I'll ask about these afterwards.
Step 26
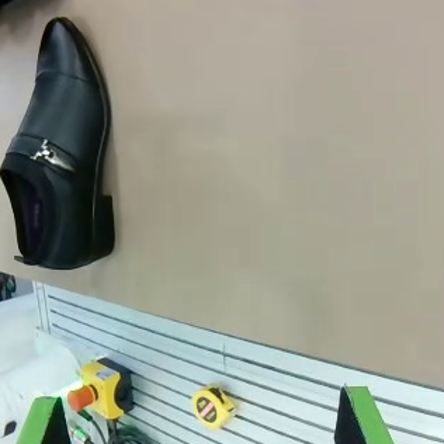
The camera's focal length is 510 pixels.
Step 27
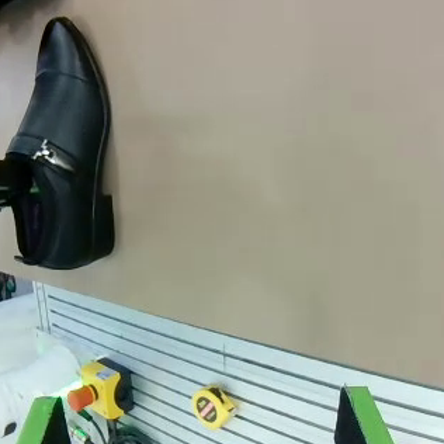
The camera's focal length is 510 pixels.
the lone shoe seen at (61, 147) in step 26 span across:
4.1 inches.
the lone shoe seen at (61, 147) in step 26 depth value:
19.2 inches.
